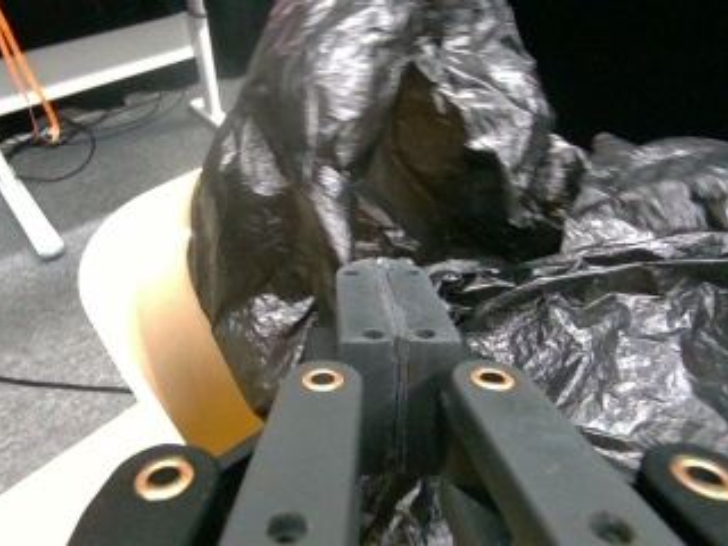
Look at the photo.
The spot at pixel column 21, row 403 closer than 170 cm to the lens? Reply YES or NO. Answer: YES
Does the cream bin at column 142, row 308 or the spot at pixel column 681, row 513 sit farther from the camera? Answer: The cream bin at column 142, row 308
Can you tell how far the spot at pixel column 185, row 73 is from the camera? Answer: 195.9 cm
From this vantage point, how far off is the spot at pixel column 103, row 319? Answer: 12.5 cm
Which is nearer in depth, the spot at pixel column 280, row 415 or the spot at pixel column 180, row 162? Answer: The spot at pixel column 280, row 415
